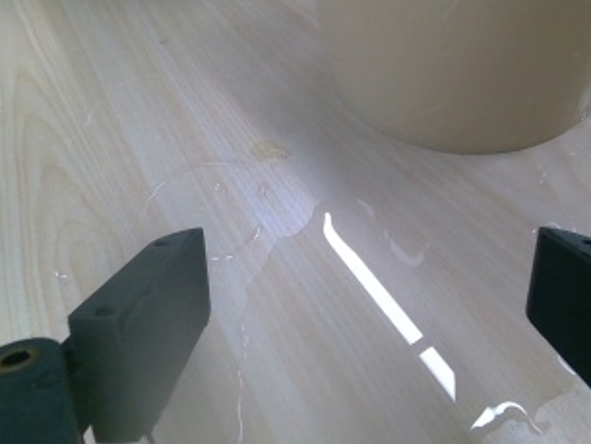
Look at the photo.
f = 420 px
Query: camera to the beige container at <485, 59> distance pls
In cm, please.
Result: Approx. 13.6 cm.
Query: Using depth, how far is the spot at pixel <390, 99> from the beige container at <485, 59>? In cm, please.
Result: Approx. 4.2 cm.
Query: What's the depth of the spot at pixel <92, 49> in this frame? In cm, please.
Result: Approx. 25.7 cm.
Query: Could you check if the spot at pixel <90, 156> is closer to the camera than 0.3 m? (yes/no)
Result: Yes.
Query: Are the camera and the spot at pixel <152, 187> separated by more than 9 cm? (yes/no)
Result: Yes.
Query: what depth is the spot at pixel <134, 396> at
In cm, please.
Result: Approx. 6.8 cm.
